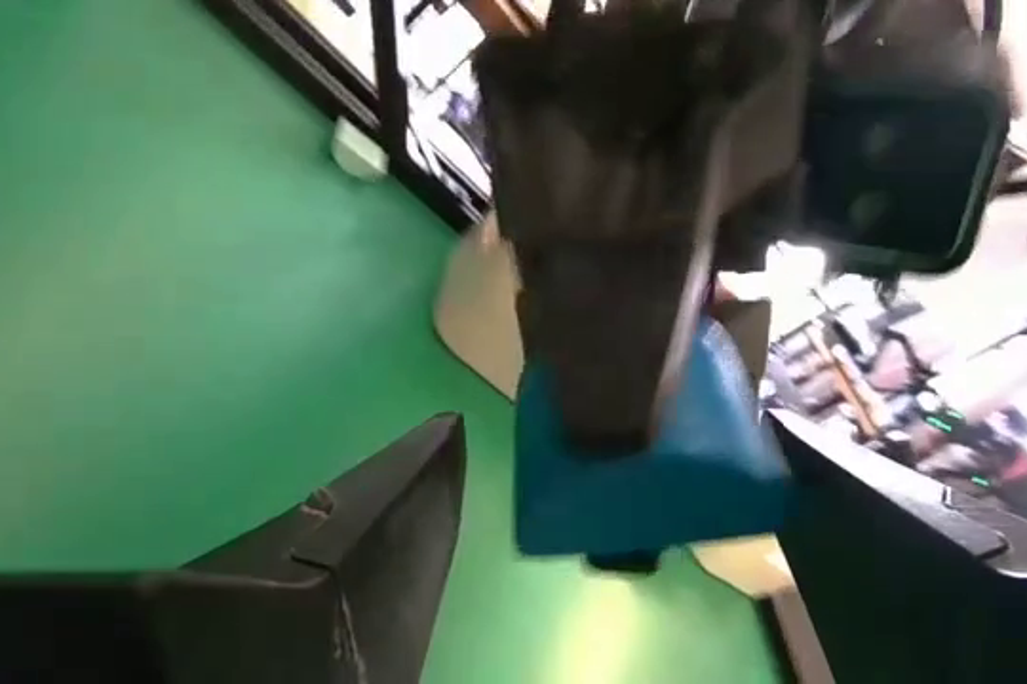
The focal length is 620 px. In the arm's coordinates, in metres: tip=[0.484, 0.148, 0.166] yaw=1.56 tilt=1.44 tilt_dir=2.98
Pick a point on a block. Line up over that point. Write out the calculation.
Block: pixel (649, 466)
Going straight down, the gripper lands at: (629, 446)
Gap right in the image ≈ -0.007 m (as if seen from straight overhead; perspective puts the point's pixel right of the landing spot)
Gap up in the image ≈ -0.016 m
Image right, in the arm's axes = (cos(yaw), sin(yaw)) = (cos(1.56), sin(1.56)) = (0.011, 1.000)
Image up, in the arm's axes = (-sin(yaw), cos(yaw)) = (-1.000, 0.011)
Move = gap right × image right + gap up × image up = -0.007 × (0.011, 1.000) + (-0.016) × (-1.000, 0.011) = (0.016, -0.007) m
Goal = tip + move = (0.484, 0.148) + (0.016, -0.007) = (0.500, 0.141) m
Length of the move = √(0.016² + (-0.007)²) = 0.017 m
Lined up already (within 0.02 m)? 0.017 < 0.02, so yes
